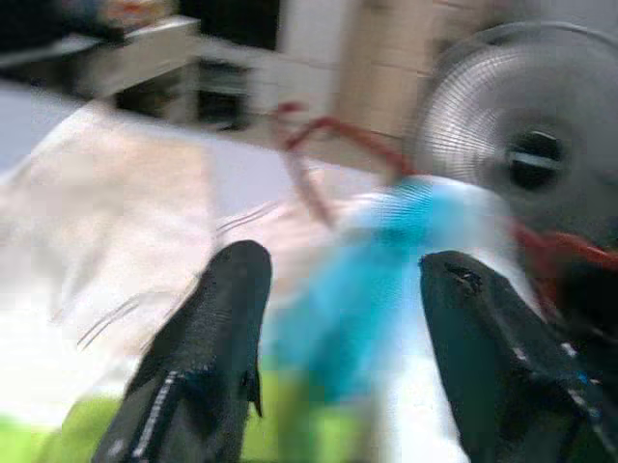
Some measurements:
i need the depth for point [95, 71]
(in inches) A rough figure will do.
I'd estimate 38 in.
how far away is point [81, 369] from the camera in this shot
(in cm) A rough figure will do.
Roughly 22 cm.
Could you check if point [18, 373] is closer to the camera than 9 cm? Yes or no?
No.
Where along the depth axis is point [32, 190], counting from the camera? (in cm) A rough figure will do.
Looks like 37 cm.
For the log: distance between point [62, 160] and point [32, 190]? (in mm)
61 mm
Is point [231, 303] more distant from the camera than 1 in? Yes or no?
Yes.
